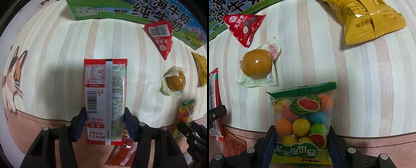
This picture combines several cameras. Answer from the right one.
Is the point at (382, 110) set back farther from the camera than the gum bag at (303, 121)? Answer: yes
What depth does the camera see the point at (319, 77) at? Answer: 13.8 centimetres
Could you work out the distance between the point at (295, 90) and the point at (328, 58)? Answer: 6.2 centimetres
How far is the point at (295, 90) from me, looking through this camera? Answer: 10.2 centimetres
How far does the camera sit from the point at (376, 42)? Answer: 12.6 centimetres
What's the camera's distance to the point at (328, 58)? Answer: 13.8 centimetres
